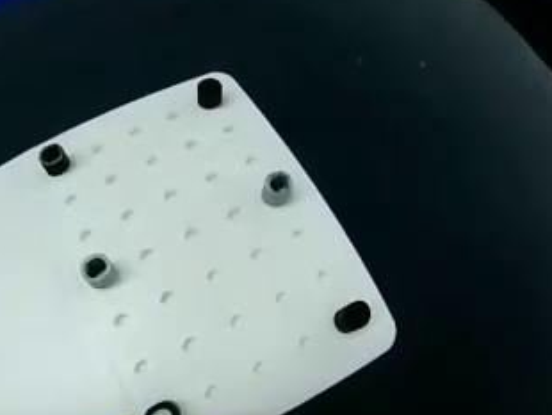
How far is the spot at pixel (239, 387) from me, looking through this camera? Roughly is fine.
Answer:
0.13 meters.
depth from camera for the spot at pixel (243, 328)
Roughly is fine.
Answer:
0.14 meters.
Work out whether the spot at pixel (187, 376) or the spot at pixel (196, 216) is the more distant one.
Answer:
The spot at pixel (196, 216).
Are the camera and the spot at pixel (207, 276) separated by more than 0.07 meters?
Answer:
Yep.
